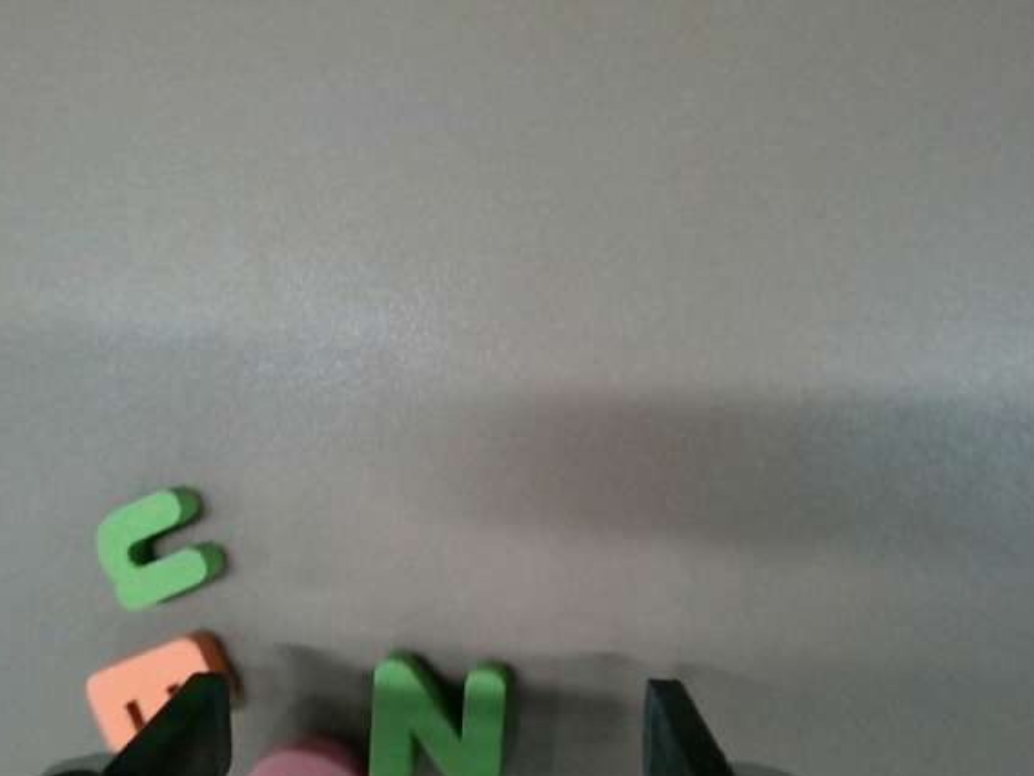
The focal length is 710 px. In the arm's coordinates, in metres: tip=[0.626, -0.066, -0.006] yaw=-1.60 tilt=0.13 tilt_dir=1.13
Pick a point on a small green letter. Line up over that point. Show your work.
Small green letter: at (410, 711)
Where the gripper would land: (438, 712)
Offset right in the picture: about -0.005 m
Offset up in the picture: about 0.004 m
Picture right, in the arm's axes = (cos(yaw), sin(yaw)) = (cos(-1.60), sin(-1.60)) = (-0.029, -1.000)
Picture up, in the arm's axes = (-sin(yaw), cos(yaw)) = (1.000, -0.029)
Move = offset right * picture right + offset up * picture up = -0.005 * (-0.029, -1.000) + 0.004 * (1.000, -0.029) = (0.004, 0.005) m
Goal = tip + move = (0.626, -0.066) + (0.004, 0.005) = (0.630, -0.061) m
Distance to move = sqrt(0.004^2 + 0.005^2) = 0.006 m
Lined up before the move (within 0.02 m)? 0.006 < 0.02, so yes
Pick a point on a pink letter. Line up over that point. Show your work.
Pink letter: at (317, 764)
Where the gripper would land: (438, 712)
Offset right in the picture: about -0.028 m
Offset up in the picture: about -0.010 m
Picture right, in the arm's axes = (cos(yaw), sin(yaw)) = (cos(-1.60), sin(-1.60)) = (-0.029, -1.000)
Picture up, in the arm's axes = (-sin(yaw), cos(yaw)) = (1.000, -0.029)
Move = offset right * picture right + offset up * picture up = -0.028 * (-0.029, -1.000) + (-0.010) * (1.000, -0.029) = (-0.009, 0.028) m
Goal = tip + move = (0.626, -0.066) + (-0.009, 0.028) = (0.617, -0.038) m
Distance to move = sqrt((-0.009)^2 + 0.028^2) = 0.029 m
Lined up before the move (within 0.02 m)? 0.029 >= 0.02, so no
